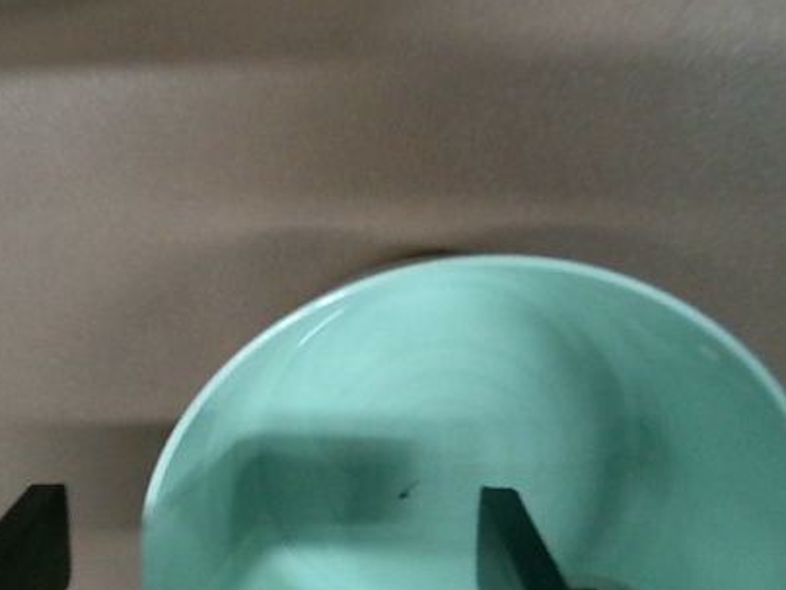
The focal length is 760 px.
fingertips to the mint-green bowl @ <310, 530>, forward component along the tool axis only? 0.4 in
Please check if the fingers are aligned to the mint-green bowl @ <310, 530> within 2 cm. yes
